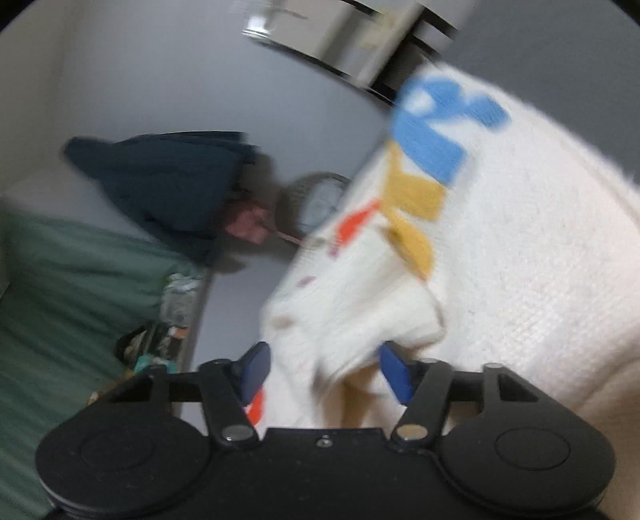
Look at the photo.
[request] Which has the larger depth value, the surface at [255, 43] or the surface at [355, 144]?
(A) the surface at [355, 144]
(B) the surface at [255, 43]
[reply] (A)
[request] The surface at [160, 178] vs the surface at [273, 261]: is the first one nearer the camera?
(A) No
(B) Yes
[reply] (B)
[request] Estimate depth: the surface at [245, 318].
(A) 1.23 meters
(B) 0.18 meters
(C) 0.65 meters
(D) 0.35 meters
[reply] (A)
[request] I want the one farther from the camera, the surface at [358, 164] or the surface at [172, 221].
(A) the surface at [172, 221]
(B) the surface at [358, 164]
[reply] (B)
